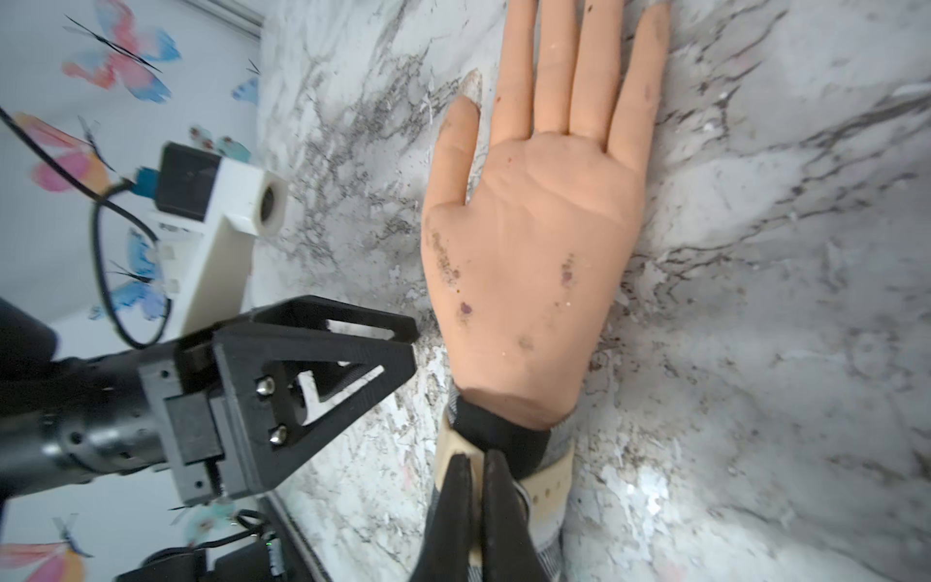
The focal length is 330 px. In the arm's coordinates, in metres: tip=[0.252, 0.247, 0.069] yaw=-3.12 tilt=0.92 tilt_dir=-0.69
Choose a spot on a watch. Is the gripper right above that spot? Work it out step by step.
Watch: at (549, 484)
Where the gripper would land: (575, 425)
Error right in the picture ≈ 0.010 m, after correcting for the viewing angle (in raw pixels, the point is left of the landing spot)
Error up in the picture ≈ -0.008 m
Picture right, in the arm's axes = (cos(yaw), sin(yaw)) = (cos(-3.12), sin(-3.12)) = (-1.000, -0.022)
Picture up, in the arm's axes = (-sin(yaw), cos(yaw)) = (0.022, -1.000)
Move = error right × picture right + error up × picture up = 0.010 × (-1.000, -0.022) + (-0.008) × (0.022, -1.000) = (-0.010, 0.008) m
Goal = tip + move = (0.252, 0.247) + (-0.010, 0.008) = (0.242, 0.255) m
Distance to move = √((-0.010)² + 0.008²) = 0.013 m
Lined up (within 0.02 m)? 0.013 < 0.02, so yes
